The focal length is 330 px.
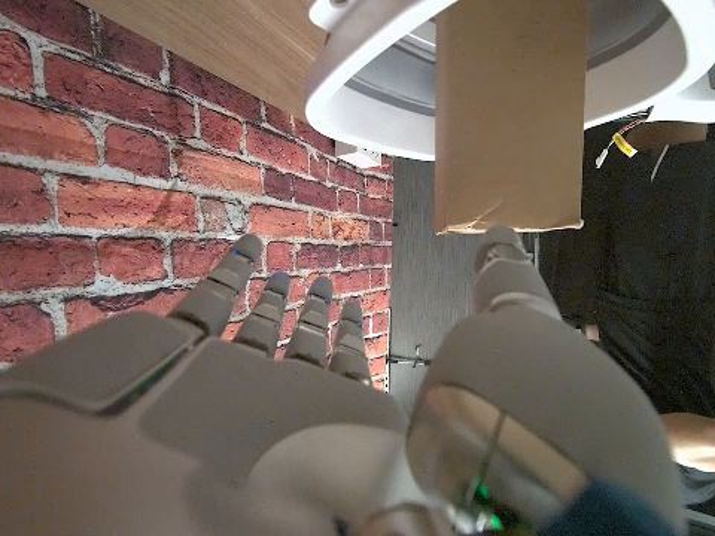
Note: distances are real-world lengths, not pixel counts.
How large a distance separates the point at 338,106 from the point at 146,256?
1.173 ft

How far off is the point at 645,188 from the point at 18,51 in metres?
1.259

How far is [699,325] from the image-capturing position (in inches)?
33.62

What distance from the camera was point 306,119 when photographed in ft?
2.508

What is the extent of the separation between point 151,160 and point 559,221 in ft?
1.708

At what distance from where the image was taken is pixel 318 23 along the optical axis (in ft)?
0.612

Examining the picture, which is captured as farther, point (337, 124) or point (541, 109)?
point (337, 124)

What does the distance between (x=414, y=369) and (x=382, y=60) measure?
201.4cm

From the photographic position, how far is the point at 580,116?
23.1 centimetres

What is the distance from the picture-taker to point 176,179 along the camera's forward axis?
1.683ft

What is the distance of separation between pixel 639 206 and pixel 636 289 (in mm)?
207

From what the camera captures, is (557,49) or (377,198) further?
(377,198)

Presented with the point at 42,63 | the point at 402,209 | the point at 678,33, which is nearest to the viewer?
the point at 678,33

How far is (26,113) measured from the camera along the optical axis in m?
0.373

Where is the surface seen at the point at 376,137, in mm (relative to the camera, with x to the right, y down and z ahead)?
(18, -117, 327)

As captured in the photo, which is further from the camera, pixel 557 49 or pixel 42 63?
pixel 42 63

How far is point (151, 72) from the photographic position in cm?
48.8

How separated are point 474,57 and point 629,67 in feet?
0.397

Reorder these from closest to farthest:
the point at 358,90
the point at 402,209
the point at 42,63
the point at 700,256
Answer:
the point at 358,90 → the point at 42,63 → the point at 700,256 → the point at 402,209

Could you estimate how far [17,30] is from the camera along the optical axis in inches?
14.48

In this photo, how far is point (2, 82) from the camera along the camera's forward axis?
35.8 cm

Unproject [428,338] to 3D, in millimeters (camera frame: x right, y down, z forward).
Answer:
(448, 419, 2102)

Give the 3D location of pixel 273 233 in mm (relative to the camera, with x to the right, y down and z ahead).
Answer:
(-176, -66, 689)
